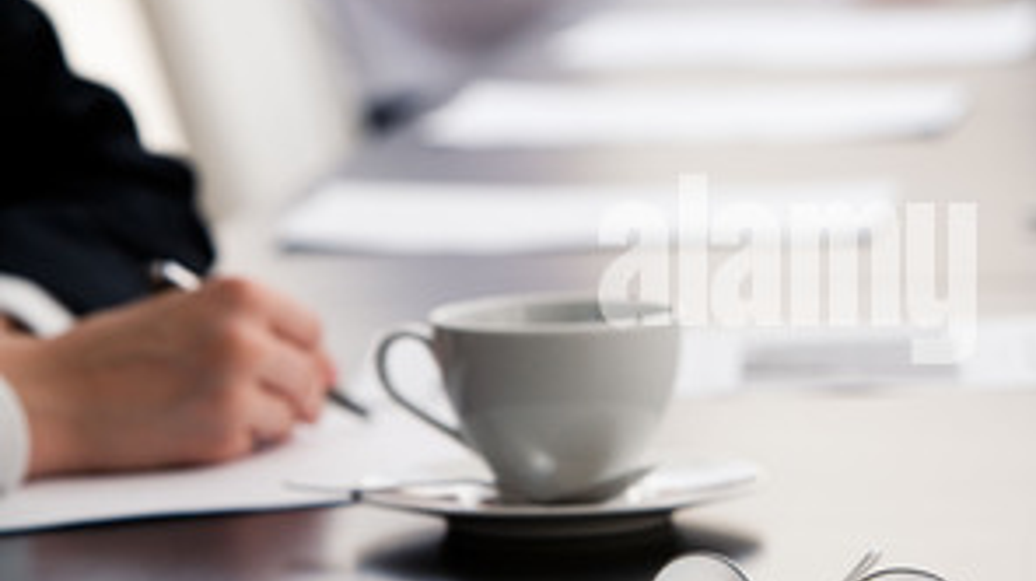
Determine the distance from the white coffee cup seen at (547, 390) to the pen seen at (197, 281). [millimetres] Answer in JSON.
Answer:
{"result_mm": 298}
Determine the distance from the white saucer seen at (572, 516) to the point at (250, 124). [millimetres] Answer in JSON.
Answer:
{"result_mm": 1543}
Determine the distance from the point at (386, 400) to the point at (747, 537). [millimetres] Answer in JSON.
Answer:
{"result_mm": 289}
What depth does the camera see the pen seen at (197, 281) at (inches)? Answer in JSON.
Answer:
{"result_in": 66.4}
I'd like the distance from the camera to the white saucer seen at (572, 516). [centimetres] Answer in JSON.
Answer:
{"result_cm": 142.8}
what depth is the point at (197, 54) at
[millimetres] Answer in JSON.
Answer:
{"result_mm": 2823}
